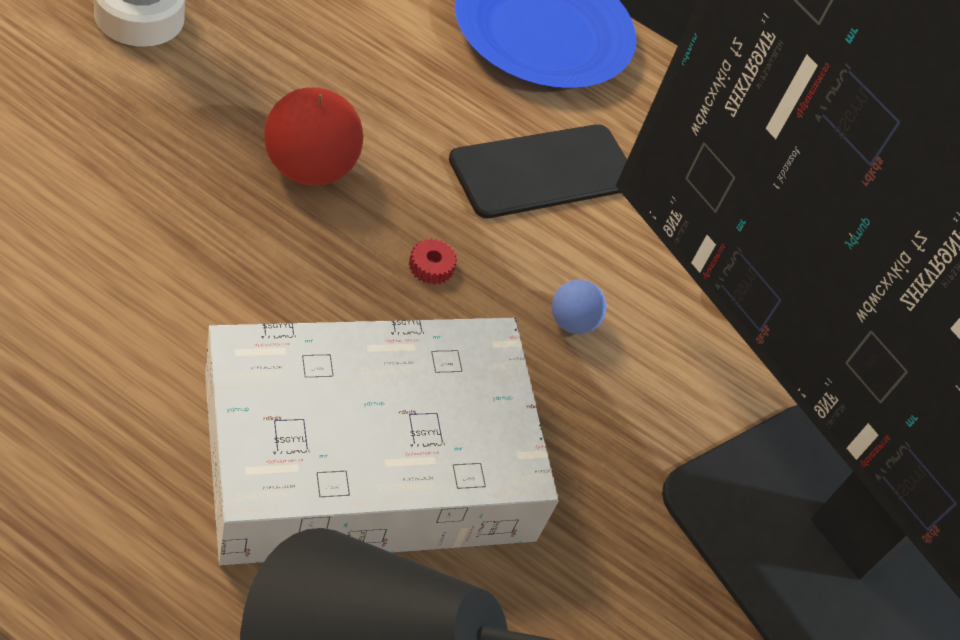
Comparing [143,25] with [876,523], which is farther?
[143,25]

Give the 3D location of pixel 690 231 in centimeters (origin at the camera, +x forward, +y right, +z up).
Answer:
(94.1, 15.3, 6.4)

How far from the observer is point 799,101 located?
0.808 m

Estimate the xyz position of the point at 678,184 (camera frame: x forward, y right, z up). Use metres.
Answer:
(0.933, 0.143, 0.098)

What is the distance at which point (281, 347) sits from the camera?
88.5 centimetres

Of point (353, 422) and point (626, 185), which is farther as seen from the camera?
point (626, 185)

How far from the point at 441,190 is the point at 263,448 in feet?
1.085

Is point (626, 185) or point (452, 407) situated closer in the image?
point (452, 407)

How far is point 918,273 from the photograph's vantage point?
0.776m

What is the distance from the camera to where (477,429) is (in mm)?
880

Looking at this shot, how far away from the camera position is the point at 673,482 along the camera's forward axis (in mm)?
952

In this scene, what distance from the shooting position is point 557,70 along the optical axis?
1.194 metres

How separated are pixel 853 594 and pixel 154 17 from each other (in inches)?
28.31

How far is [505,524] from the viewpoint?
0.877 metres

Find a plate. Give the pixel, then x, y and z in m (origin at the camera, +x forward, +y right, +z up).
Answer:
(551,38), at (1.220, 0.067, 0.265)

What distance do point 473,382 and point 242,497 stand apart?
0.598 feet

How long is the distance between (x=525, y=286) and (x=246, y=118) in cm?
27.5

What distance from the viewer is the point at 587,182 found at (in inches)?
43.87

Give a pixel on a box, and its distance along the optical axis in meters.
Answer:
(375, 435), 0.860 meters
